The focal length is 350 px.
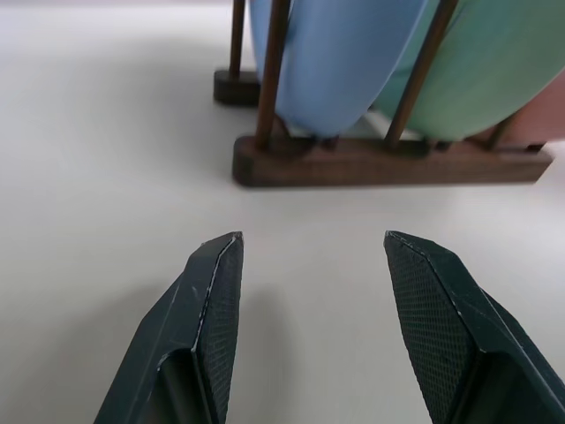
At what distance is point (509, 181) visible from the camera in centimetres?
23.5

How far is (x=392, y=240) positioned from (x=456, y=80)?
0.107m

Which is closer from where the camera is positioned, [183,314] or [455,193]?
[183,314]

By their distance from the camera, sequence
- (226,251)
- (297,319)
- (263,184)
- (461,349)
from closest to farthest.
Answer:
(461,349), (226,251), (297,319), (263,184)

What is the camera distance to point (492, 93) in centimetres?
15.8

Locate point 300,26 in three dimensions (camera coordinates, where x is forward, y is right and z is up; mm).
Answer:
(136, 7, 74)

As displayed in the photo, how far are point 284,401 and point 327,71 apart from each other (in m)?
0.119

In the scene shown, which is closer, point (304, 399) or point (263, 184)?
point (304, 399)

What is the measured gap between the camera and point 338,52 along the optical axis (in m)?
0.129

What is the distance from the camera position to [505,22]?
0.135 m

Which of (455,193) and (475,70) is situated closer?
(475,70)

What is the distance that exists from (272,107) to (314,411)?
0.129 meters

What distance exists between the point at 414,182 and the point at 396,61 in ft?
0.325

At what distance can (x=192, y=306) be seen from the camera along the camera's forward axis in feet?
0.217

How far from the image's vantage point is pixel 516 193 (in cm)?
22.9

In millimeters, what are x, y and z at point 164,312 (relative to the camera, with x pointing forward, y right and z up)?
(66, -22, -19)

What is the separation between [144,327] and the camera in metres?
0.065

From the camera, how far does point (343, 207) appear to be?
7.33 inches

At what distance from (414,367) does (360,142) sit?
0.141m

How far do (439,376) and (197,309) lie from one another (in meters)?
0.051

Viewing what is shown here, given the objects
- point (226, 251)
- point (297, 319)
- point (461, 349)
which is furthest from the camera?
point (297, 319)

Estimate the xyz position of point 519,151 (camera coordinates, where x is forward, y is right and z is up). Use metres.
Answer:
(0.229, 0.158, 0.042)

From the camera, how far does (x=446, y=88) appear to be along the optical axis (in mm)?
169
